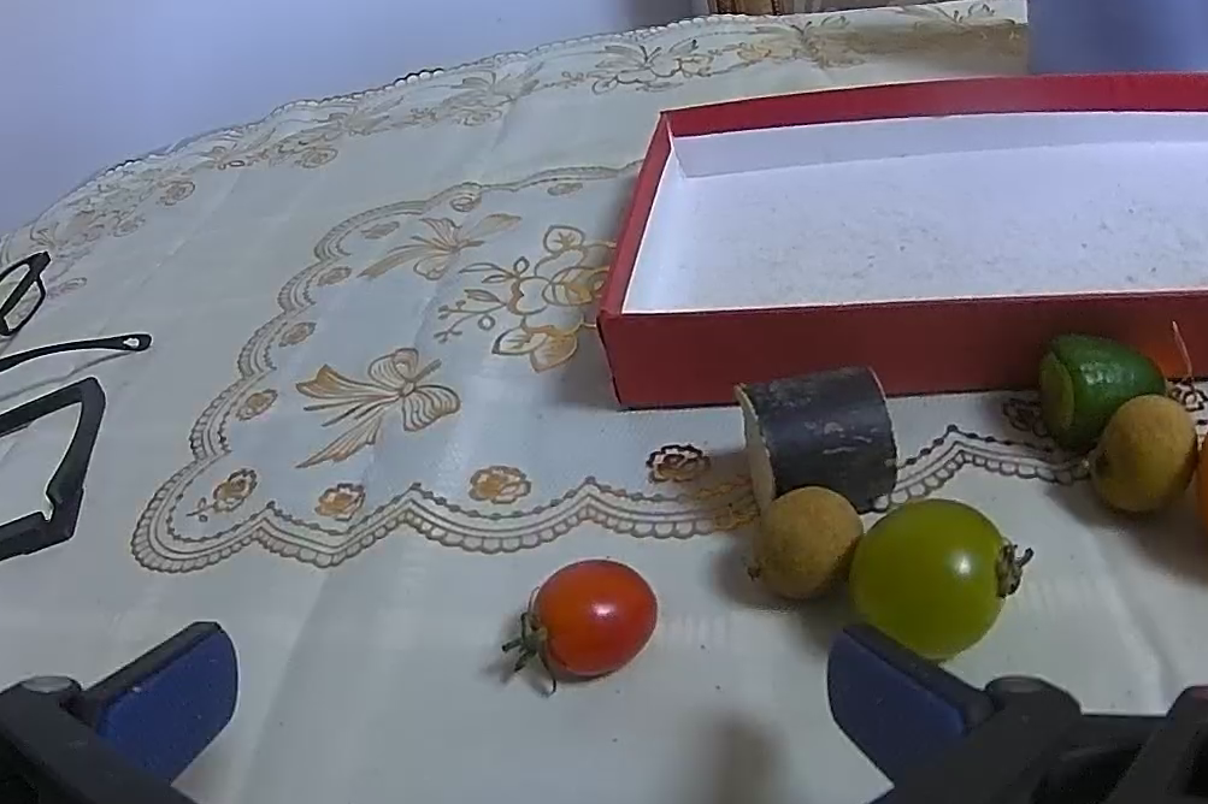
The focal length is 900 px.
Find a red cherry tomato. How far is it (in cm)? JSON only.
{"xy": [594, 618], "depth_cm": 19.2}
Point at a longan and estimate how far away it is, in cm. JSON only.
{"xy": [806, 542], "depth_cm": 19.0}
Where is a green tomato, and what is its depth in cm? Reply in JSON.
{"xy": [926, 578], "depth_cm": 16.7}
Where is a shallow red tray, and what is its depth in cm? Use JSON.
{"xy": [1027, 362], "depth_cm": 22.9}
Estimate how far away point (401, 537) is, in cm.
25.3
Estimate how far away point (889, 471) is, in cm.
20.6
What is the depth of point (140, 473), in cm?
32.3
